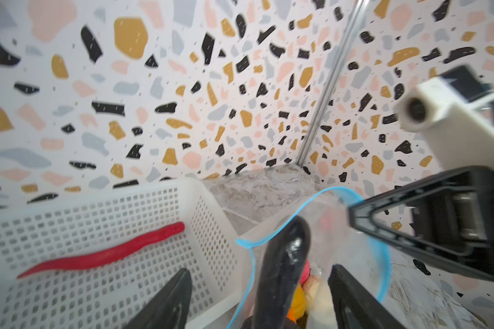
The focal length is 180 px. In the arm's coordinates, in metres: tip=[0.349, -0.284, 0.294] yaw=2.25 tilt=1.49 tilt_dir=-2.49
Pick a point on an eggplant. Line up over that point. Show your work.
Eggplant: pixel (280, 264)
Where the gripper would land: below the picture
Error right in the picture ≈ 0.041 m
Error up in the picture ≈ 0.058 m
Picture right, in the arm's axes = (cos(yaw), sin(yaw)) = (cos(2.25), sin(2.25)) = (-0.628, 0.778)
Picture up, in the arm's axes = (-sin(yaw), cos(yaw)) = (-0.778, -0.628)
Move = error right × picture right + error up × picture up = 0.041 × (-0.628, 0.778) + 0.058 × (-0.778, -0.628) = (-0.071, -0.005) m
Goal = tip + move = (0.349, -0.284) + (-0.071, -0.005) = (0.278, -0.289) m
Length of the move = √((-0.071)² + (-0.005)²) = 0.071 m
Lined up before moving (within 0.02 m)? 0.071 ≥ 0.02, so no
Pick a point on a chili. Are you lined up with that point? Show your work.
Chili: pixel (99, 254)
Where the gripper would land: below the picture
Error right in the picture ≈ -0.223 m
Error up in the picture ≈ 0.158 m
Picture right, in the arm's axes = (cos(yaw), sin(yaw)) = (cos(2.25), sin(2.25)) = (-0.628, 0.778)
Picture up, in the arm's axes = (-sin(yaw), cos(yaw)) = (-0.778, -0.628)
Move = error right × picture right + error up × picture up = -0.223 × (-0.628, 0.778) + 0.158 × (-0.778, -0.628) = (0.017, -0.273) m
Goal = tip + move = (0.349, -0.284) + (0.017, -0.273) = (0.366, -0.557) m
Length of the move = √(0.017² + (-0.273)²) = 0.274 m
Lined up (within 0.02 m)? 0.274 ≥ 0.02, so no
